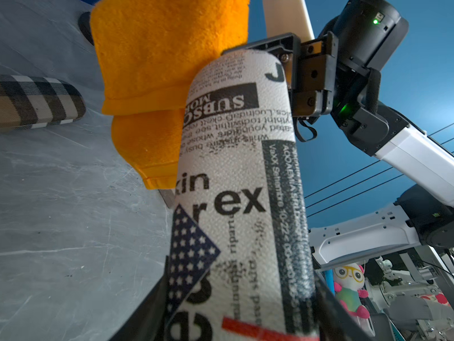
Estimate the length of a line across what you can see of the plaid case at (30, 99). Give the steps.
Physical span: about 6.6 cm
Opposite edges: (30, 76), (30, 128)
Apparent span = 128 - 76 = 52 px
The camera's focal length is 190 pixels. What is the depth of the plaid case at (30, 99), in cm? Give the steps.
Distance = focal length * physical span / apparent span = 190 * 6.6 / 52 = 24.1 cm
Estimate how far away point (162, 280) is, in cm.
8.4
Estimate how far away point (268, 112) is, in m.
0.09
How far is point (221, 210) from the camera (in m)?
0.08
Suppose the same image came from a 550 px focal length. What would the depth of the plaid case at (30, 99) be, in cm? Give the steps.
Distance = focal length * physical span / apparent span = 550 * 6.6 / 52 = 69.8 cm
